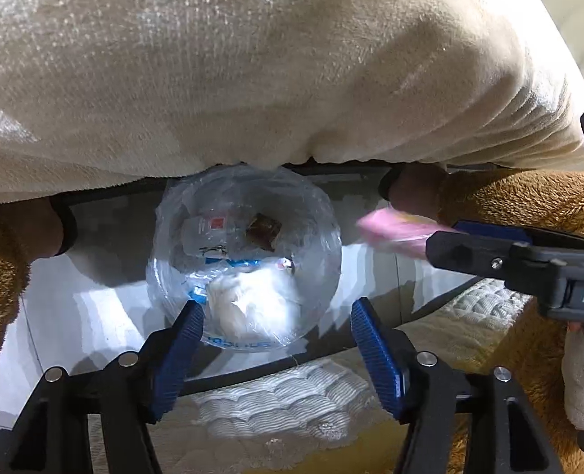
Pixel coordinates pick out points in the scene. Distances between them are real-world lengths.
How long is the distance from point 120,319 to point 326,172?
1.562 feet

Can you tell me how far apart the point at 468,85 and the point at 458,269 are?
0.087m

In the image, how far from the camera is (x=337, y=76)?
0.077 m

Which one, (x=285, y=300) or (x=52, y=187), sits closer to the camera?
(x=52, y=187)

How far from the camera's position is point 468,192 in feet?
1.085

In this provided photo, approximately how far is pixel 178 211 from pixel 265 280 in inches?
7.75

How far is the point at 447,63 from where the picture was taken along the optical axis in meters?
0.076

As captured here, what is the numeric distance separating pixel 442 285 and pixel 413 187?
365mm

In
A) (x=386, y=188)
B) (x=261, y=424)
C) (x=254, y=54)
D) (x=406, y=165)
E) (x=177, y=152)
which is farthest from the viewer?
(x=386, y=188)

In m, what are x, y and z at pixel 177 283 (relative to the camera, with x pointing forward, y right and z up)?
(0.354, -0.156, -0.063)

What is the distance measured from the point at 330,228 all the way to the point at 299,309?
12.9cm

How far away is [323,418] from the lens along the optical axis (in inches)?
10.71

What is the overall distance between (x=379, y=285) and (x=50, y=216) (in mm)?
626

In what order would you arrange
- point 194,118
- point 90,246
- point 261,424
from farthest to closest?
point 90,246
point 261,424
point 194,118

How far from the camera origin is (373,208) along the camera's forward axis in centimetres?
58.5

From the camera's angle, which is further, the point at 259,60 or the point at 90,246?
the point at 90,246

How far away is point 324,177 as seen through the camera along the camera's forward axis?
0.539m

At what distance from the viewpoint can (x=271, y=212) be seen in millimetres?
461

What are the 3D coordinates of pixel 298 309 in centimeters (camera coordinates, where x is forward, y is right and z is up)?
(40.7, 1.1, -10.9)

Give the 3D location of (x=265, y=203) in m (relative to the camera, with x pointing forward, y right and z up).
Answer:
(0.444, -0.042, 0.053)

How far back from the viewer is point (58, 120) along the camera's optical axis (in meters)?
0.059

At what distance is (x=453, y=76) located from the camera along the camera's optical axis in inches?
3.27

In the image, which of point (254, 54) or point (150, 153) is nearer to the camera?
point (254, 54)
